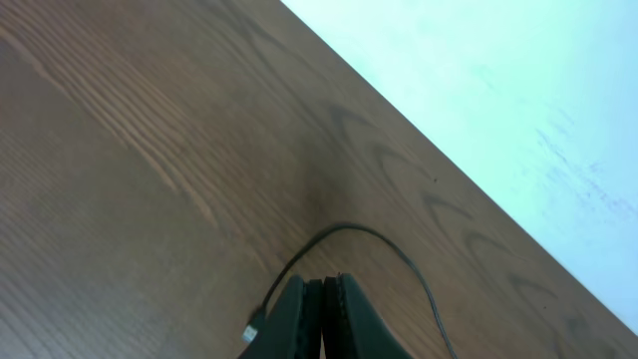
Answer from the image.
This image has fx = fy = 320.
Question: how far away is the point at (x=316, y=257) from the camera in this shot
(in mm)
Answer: Somewhere near 404 mm.

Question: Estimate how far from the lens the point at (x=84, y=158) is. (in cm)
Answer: Estimated at 34.1 cm.

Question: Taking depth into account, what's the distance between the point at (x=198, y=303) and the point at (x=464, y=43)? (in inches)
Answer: roughly 18.0 in

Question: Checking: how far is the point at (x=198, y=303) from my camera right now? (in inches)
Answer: The point at (x=198, y=303) sits about 13.2 in away.

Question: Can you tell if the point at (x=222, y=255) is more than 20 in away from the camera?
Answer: no

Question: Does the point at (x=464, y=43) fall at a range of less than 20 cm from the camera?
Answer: no

